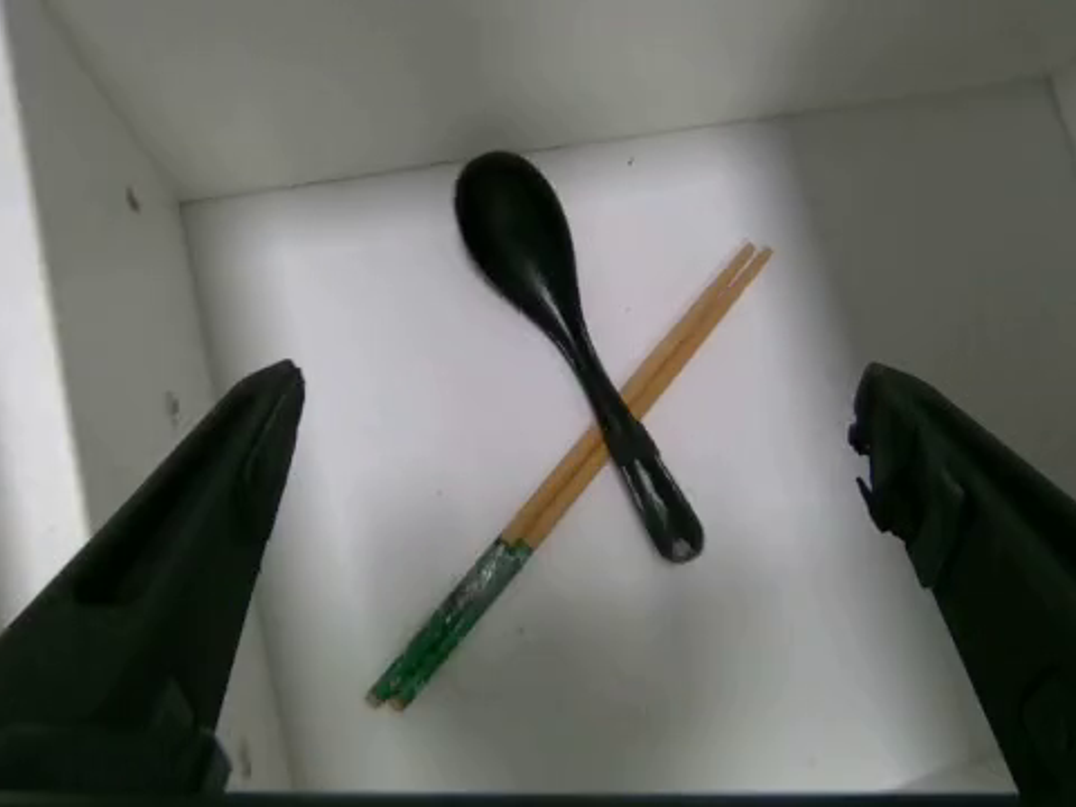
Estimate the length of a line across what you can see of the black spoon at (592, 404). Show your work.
Real size ≈ 16.2 cm
Edges: (484, 157), (652, 542)
Size in the image = √((652 - 484)² + (542 - 157)²) = 420 px
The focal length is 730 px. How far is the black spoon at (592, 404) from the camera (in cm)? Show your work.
Depth = focal length × real size / size in the image = 730 × 16.2 / 420 = 28.2 cm
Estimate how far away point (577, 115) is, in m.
0.27
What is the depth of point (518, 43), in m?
0.23
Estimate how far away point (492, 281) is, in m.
0.28
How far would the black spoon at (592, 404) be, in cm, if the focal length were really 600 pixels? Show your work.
Depth = focal length × real size / size in the image = 600 × 16.2 / 420 = 23.1 cm
